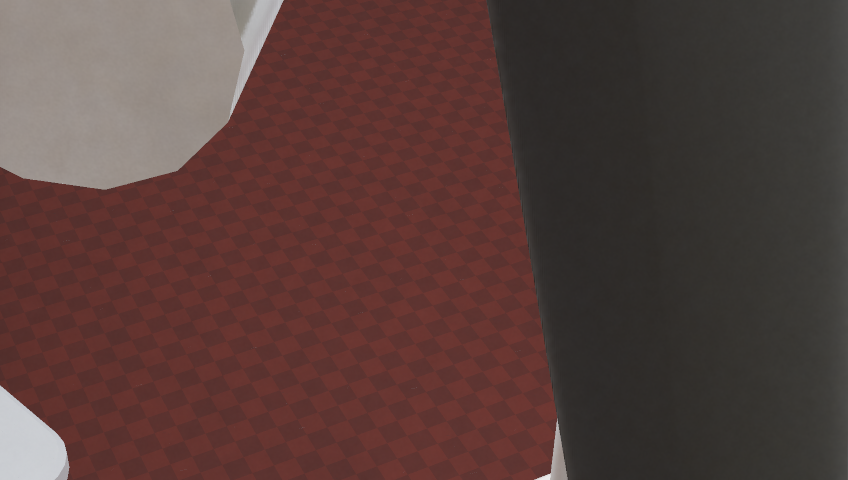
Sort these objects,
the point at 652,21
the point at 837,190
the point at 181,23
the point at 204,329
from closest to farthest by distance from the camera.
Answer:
the point at 652,21
the point at 837,190
the point at 181,23
the point at 204,329

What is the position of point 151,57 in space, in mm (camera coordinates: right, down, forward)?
(-55, -37, 290)

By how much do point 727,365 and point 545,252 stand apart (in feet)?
0.13

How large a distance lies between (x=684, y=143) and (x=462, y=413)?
1.66m

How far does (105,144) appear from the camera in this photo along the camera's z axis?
30.7 cm

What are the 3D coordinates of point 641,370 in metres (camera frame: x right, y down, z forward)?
(0.042, 0.025, 0.276)

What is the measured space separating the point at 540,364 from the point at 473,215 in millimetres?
329

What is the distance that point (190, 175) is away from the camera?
2246 mm

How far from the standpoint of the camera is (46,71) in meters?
0.30

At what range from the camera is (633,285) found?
263 millimetres

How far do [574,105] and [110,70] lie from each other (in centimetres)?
10.5

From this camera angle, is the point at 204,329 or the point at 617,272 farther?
the point at 204,329

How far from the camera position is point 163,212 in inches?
85.60

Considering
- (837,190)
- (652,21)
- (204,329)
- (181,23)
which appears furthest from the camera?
(204,329)

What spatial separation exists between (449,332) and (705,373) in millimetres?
1730

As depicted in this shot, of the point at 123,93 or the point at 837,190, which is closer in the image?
the point at 837,190

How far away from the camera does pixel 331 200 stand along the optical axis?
2212 millimetres

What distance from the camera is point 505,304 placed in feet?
6.72

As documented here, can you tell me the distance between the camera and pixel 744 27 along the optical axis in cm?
22.6

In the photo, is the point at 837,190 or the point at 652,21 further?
the point at 837,190

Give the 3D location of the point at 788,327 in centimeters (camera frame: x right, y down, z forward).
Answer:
(6.9, 1.7, 27.0)

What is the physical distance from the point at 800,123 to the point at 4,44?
16.0 centimetres

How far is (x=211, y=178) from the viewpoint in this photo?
7.356 feet
